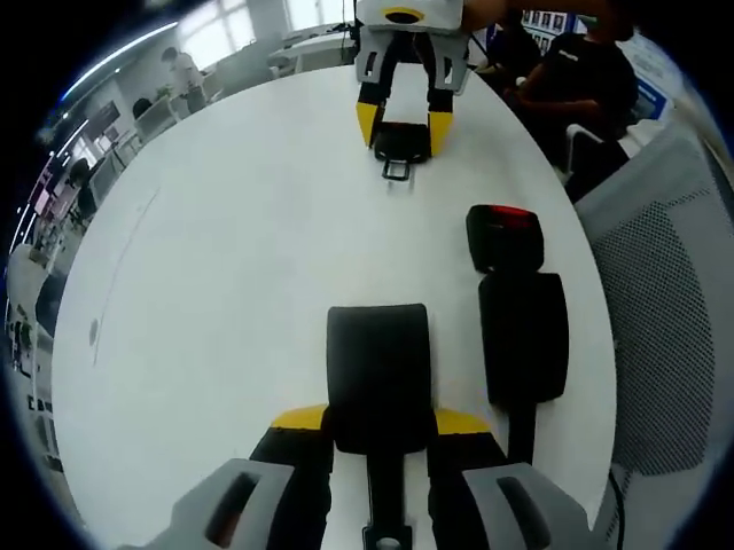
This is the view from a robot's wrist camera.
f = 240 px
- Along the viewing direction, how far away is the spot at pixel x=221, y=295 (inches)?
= 6.0
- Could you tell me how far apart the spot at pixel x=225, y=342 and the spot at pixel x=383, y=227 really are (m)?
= 0.136
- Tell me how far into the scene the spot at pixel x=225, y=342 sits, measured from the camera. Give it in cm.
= 13.9
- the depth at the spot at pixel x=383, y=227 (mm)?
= 169
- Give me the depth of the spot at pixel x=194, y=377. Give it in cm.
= 12.8
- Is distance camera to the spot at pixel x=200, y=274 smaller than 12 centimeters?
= no
